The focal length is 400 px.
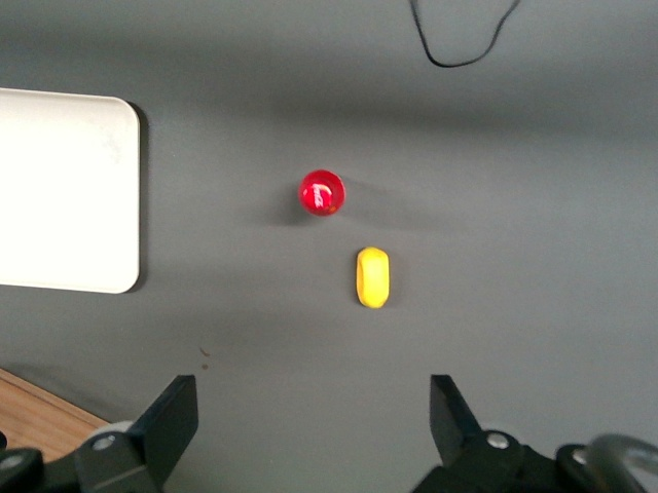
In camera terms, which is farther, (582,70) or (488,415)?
(488,415)

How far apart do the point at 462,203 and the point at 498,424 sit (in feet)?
1.107

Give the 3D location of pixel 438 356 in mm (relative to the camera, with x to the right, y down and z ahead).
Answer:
(152, 160, 575)

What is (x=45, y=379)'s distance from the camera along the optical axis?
0.585m

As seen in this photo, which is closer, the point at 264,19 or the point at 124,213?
the point at 264,19

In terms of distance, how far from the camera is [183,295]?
22.23 inches

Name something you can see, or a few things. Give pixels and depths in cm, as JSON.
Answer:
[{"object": "red disc", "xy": [321, 192], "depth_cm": 36.2}]

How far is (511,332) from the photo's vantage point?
56.9 centimetres

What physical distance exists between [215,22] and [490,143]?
1.303 feet

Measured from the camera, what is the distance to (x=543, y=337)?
0.570 metres

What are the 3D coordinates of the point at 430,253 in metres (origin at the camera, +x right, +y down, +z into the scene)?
(0.134, 0.009, 0.553)

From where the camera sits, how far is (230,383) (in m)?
0.583

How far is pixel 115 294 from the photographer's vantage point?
56.6 cm

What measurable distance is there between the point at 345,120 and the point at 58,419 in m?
0.580

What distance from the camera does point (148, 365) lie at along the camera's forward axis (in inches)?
22.85

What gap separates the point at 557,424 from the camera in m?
0.590

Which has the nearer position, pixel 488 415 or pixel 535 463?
pixel 535 463

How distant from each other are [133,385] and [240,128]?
1.339ft
